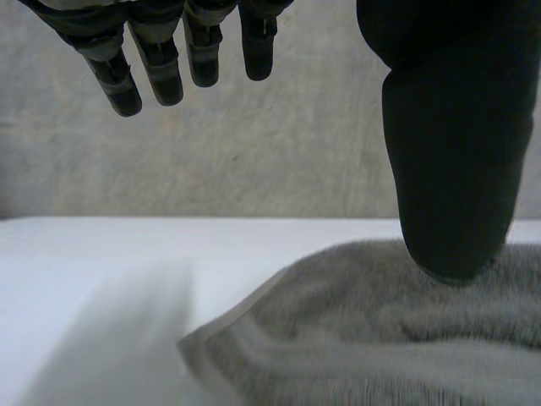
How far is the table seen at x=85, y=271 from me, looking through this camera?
35.0cm

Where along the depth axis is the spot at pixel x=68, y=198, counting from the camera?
51.2cm

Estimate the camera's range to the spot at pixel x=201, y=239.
46.3cm

